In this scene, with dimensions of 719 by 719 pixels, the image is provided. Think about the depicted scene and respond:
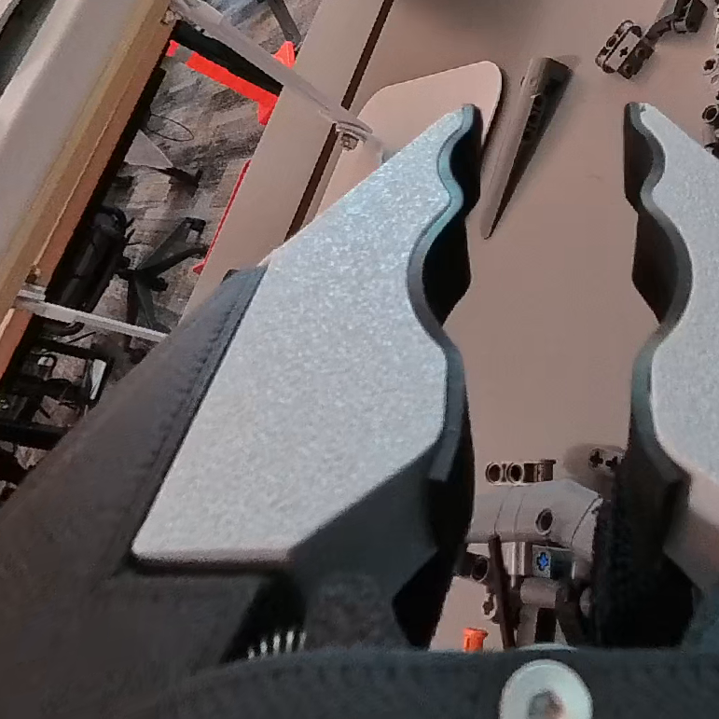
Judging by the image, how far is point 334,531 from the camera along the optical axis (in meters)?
0.072

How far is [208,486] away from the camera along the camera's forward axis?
0.077 m

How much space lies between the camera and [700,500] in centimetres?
6.6

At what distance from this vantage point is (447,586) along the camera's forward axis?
0.283m

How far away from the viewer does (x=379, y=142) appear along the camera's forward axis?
43.9cm

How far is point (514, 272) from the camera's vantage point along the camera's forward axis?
30.6 cm

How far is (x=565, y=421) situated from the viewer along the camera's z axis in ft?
0.847

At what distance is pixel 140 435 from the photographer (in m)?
0.084
